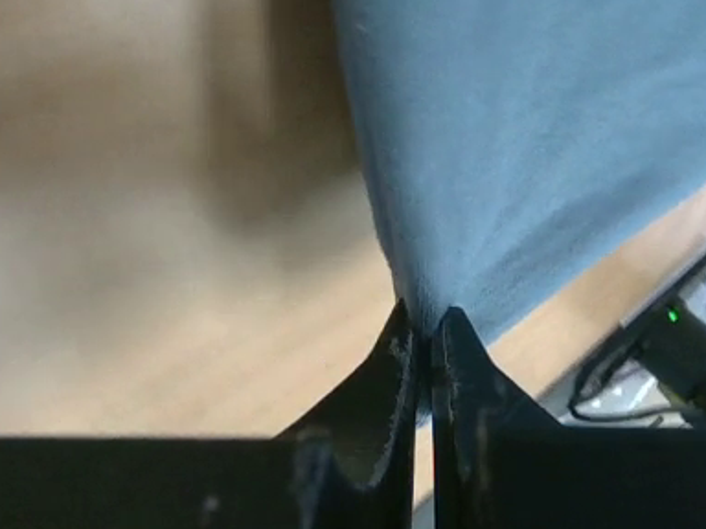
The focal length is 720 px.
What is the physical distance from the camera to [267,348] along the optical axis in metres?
0.179

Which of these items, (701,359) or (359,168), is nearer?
(359,168)

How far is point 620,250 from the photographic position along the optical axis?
37.7 centimetres

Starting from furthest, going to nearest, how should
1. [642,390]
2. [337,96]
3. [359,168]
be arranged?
[642,390], [359,168], [337,96]

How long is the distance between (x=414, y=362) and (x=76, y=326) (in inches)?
2.31

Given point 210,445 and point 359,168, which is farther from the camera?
point 359,168

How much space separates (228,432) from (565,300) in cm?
21.9

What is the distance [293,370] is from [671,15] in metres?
0.136

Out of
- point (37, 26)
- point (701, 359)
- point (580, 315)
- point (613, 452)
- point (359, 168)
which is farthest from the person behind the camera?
point (701, 359)

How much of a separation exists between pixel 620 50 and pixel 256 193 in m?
0.098

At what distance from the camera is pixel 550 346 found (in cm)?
40.8

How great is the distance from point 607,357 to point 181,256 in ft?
1.511

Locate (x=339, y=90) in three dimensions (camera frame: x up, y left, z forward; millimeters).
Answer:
(32, 2, 131)

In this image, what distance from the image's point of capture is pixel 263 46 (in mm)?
112

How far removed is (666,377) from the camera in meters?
0.552

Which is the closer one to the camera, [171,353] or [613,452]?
[613,452]

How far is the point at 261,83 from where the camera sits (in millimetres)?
117

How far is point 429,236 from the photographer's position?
15.1cm

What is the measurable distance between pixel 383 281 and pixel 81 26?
0.121 metres

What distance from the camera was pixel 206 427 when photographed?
185 millimetres

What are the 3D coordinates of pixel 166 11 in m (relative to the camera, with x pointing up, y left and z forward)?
(0.033, 0.024, 0.097)

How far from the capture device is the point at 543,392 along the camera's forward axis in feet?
1.604

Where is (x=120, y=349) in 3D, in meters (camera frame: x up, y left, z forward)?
(-0.016, 0.042, 0.140)
